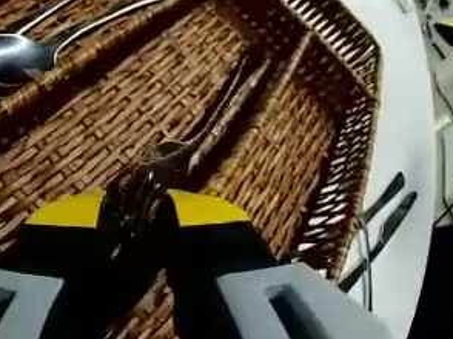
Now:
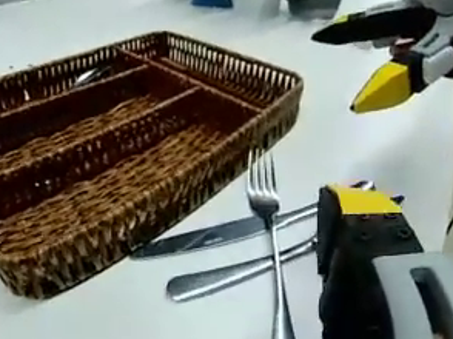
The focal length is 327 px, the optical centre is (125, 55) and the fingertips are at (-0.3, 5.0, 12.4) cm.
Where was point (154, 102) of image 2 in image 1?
[238, 31]
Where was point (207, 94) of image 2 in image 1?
[319, 48]
